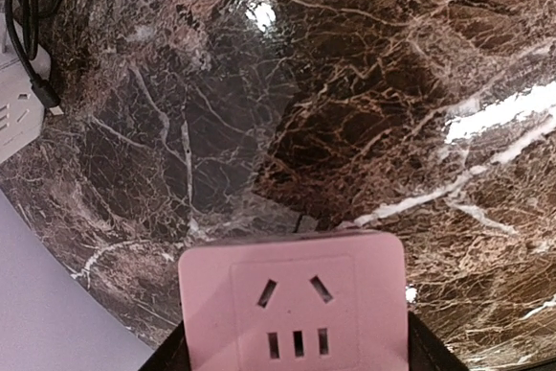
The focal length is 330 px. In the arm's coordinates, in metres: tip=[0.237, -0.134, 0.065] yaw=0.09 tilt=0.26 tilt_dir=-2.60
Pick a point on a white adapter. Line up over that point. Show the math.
White adapter: at (22, 110)
Going straight down, the gripper lands at: (334, 223)
Offset right in the image ≈ -0.150 m
Offset up in the image ≈ 0.056 m
Image right, in the arm's axes = (cos(yaw), sin(yaw)) = (cos(0.09), sin(0.09)) = (0.996, 0.090)
Image up, in the arm's axes = (-sin(yaw), cos(yaw)) = (-0.090, 0.996)
Move = offset right × image right + offset up × image up = -0.150 × (0.996, 0.090) + 0.056 × (-0.090, 0.996) = (-0.154, 0.042) m
Target = tip + move = (0.237, -0.134) + (-0.154, 0.042) = (0.083, -0.092) m
Length of the move = √((-0.154)² + 0.042²) = 0.160 m
Lined up to begin with (within 0.02 m)? 0.160 ≥ 0.02, so no
